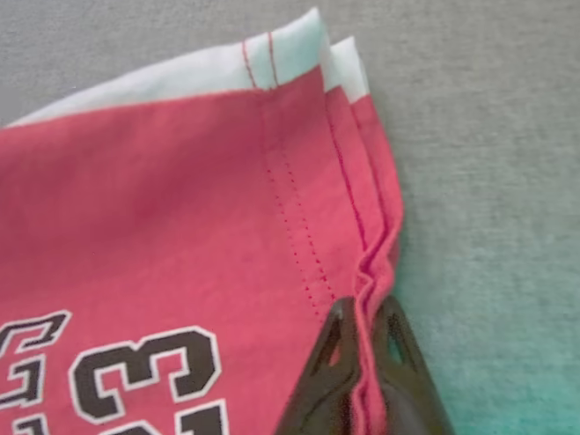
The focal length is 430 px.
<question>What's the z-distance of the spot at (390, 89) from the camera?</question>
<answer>0.145 meters.</answer>
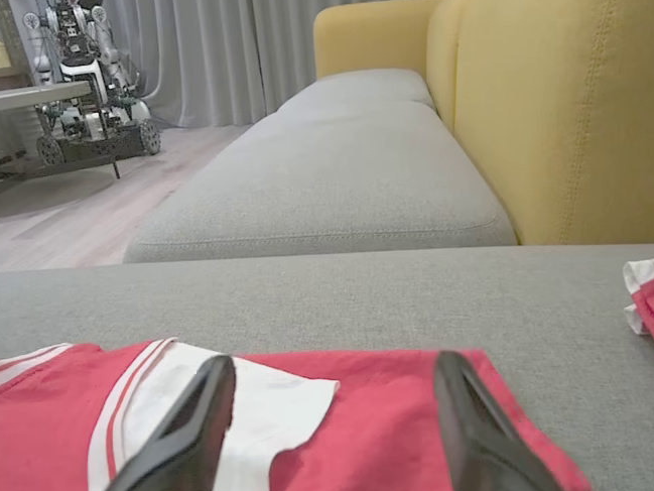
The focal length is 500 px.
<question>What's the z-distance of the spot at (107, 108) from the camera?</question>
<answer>2.837 meters.</answer>
